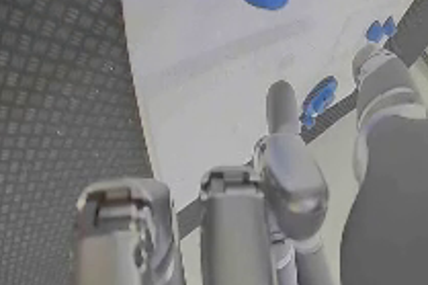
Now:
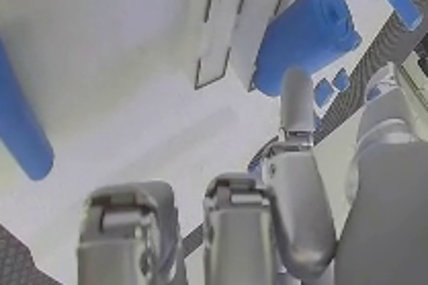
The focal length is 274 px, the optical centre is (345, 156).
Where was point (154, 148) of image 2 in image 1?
[253, 28]
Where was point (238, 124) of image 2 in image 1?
[310, 37]
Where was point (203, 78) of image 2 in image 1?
out of view
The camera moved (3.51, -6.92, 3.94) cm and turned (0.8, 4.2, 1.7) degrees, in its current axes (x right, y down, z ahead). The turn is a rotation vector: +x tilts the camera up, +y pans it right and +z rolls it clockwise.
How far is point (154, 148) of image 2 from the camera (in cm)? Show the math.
Same point in image 1: (253, 28)
Lens distortion: too large to triangulate
Depth ≈ 15.0 cm
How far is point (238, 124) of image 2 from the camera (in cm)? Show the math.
Same point in image 1: (310, 37)
Lens distortion: too large to triangulate
Depth ≈ 22.7 cm
